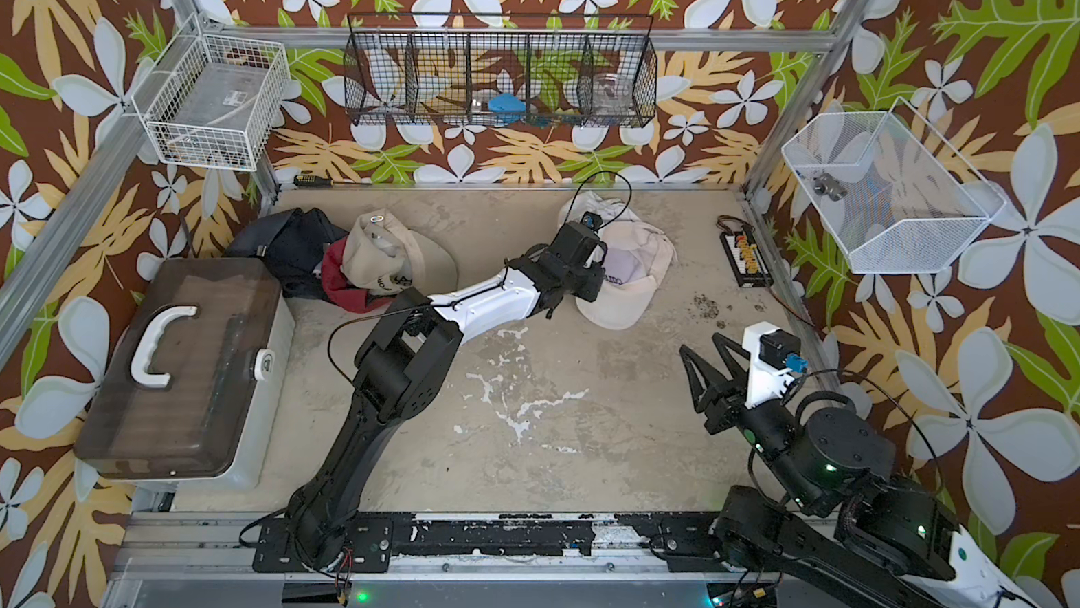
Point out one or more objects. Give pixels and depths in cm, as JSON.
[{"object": "black baseball cap", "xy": [295, 241], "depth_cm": 102.5}, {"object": "maroon baseball cap", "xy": [348, 297], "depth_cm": 90.2}, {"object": "blue object in basket", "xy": [508, 106], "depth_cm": 96.2}, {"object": "black base rail", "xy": [687, 542], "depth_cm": 75.4}, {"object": "white mesh basket", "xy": [898, 199], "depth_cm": 81.9}, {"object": "white wire basket", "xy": [206, 102], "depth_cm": 86.8}]
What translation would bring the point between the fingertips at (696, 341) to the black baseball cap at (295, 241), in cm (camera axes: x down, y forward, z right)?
-12.7, 37.4, -66.1
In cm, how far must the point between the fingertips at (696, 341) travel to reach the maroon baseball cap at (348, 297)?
57.7
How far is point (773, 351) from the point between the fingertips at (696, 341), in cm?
13.5
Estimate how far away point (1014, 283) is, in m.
0.634
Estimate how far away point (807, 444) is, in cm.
47.0
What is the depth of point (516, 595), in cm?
72.4
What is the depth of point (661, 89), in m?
1.041
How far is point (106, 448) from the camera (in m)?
0.696
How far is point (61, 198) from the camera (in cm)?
64.6
